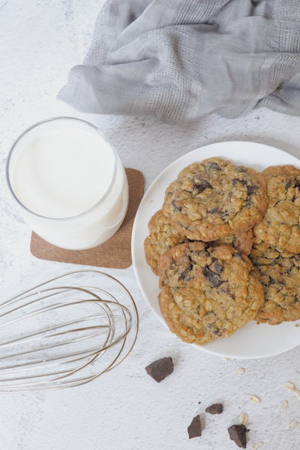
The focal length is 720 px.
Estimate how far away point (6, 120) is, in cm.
64.8
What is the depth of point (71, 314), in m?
0.624
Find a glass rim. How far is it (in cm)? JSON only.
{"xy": [38, 125], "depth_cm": 54.3}
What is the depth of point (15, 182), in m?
0.542
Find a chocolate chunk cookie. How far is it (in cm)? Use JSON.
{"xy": [174, 237], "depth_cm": 57.7}
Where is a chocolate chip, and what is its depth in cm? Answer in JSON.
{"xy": [160, 369], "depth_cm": 60.3}
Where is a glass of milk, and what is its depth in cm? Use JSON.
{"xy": [68, 183], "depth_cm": 54.1}
